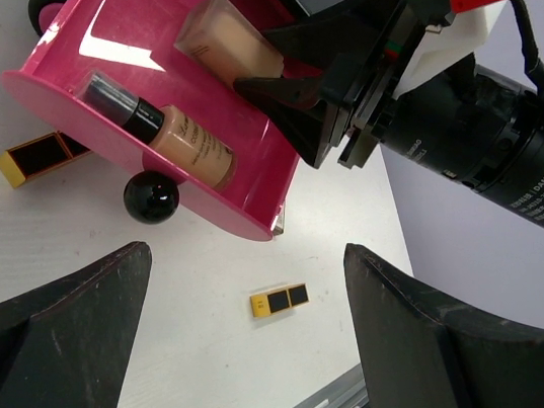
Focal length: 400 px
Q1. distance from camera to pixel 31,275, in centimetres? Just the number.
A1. 26.2

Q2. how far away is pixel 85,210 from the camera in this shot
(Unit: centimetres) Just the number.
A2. 30.3

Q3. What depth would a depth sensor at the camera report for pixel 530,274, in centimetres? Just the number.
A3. 74.1

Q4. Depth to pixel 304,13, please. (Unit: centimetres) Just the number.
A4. 27.2

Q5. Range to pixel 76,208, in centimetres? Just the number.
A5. 29.9

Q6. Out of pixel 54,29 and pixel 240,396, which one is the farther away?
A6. pixel 240,396

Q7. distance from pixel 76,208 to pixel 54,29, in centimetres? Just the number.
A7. 15.6

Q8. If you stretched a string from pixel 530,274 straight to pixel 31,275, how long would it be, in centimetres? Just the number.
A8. 80.3

